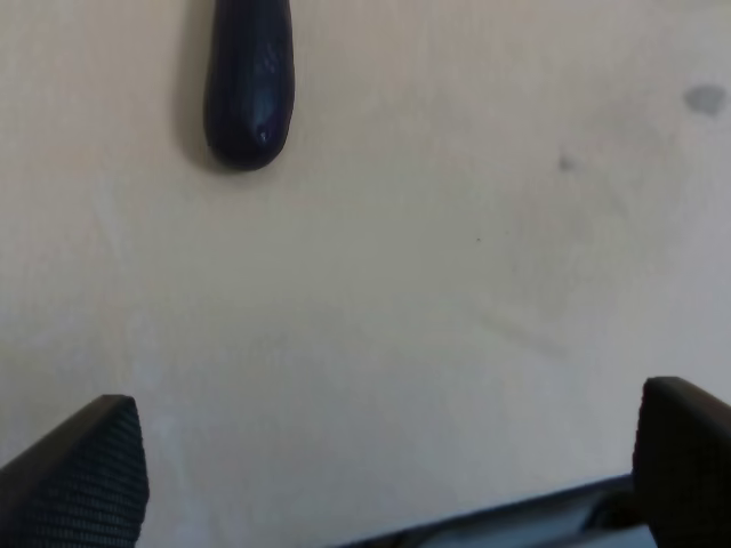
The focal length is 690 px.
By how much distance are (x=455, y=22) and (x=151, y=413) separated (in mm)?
265

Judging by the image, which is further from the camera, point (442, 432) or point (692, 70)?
point (692, 70)

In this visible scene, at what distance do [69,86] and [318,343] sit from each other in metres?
0.186

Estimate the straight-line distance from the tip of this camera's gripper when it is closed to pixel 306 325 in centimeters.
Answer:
24.3

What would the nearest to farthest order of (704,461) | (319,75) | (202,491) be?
(704,461) → (202,491) → (319,75)

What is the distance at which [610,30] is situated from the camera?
1.308 ft

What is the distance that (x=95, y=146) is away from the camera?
14.28 inches

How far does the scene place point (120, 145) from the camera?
0.364 metres

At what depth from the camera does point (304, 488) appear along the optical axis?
34.9 centimetres

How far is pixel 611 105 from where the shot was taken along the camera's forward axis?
0.393 m

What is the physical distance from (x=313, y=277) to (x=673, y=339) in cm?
19.6

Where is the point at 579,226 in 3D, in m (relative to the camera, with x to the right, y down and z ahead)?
(0.115, -0.027, 0.381)

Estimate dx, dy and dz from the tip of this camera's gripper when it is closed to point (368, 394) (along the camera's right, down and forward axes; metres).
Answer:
(-0.004, 0.033, 0.238)

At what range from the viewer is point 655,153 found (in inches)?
15.41

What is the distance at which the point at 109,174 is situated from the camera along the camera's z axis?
1.186 feet

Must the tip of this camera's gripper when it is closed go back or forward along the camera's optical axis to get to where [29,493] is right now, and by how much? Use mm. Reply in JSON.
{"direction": "back", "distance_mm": 34}

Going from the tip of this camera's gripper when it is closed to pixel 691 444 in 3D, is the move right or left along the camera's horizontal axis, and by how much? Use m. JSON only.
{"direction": "right", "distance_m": 0.043}

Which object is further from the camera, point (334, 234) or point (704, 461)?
point (334, 234)

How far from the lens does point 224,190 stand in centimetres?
36.6

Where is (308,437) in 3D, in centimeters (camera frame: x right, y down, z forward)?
(-3.0, 8.2, 35.3)

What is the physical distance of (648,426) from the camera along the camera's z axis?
115mm

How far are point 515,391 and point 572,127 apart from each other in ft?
0.490

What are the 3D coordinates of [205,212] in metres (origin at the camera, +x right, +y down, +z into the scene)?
(-0.085, -0.033, 0.363)

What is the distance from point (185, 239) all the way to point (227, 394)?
0.083 meters

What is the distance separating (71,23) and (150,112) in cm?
6.3

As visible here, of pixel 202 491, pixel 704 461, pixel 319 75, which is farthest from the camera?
pixel 319 75
